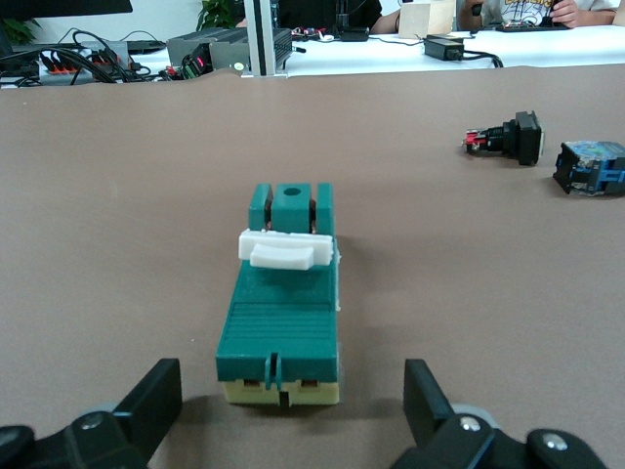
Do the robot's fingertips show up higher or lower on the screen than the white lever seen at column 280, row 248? In the picture, the robot's fingertips appear lower than the white lever seen at column 280, row 248.
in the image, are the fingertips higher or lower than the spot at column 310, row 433 In the image, the fingertips appear higher than the spot at column 310, row 433.
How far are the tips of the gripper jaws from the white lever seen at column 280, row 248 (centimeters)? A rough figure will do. The fingertips are 6 cm from the white lever seen at column 280, row 248.
